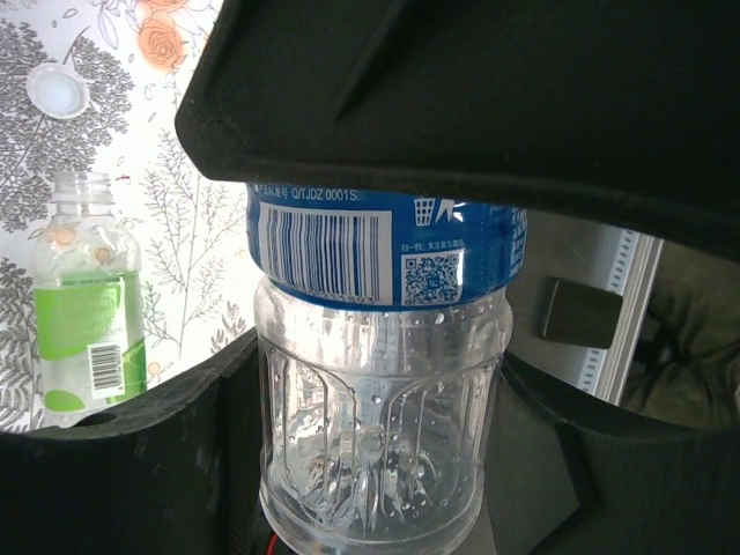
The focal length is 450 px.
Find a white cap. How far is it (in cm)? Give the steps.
Location: (59, 89)
Endpoints: (39, 109), (75, 72)
Size in pixels = sqrt((75 - 39)**2 + (109 - 72)**2) = 52 px
Actual size ~ 3.2 cm
Distance from the camera = focal length * actual size / size in pixels = 450 * 3.2 / 52 = 27.7 cm
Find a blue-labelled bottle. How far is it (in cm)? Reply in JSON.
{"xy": [383, 248], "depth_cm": 8.2}
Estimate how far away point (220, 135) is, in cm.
7.6
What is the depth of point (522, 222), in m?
0.095
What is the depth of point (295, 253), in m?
0.088
